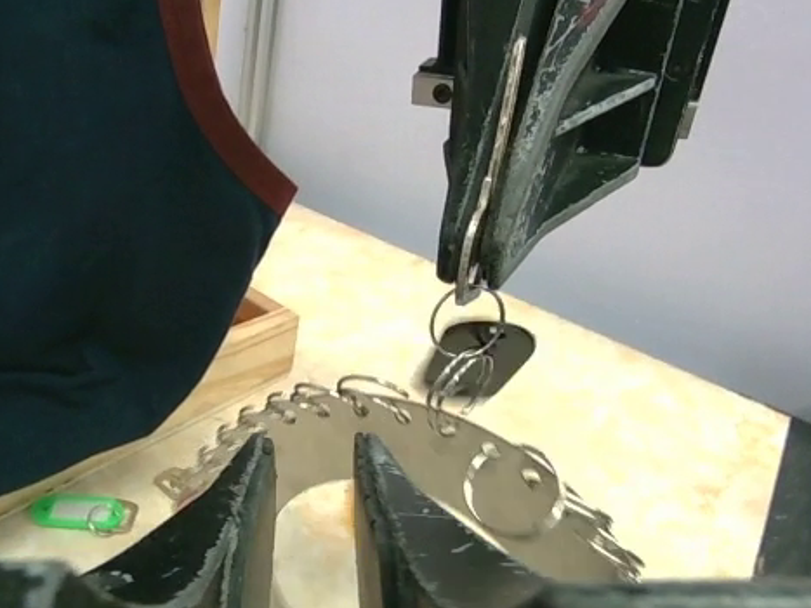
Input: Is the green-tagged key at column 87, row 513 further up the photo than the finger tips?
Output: No.
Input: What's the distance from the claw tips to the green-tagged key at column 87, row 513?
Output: About 10.3 inches straight-line.
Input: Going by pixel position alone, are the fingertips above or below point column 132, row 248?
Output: The fingertips appear below point column 132, row 248 in the image.
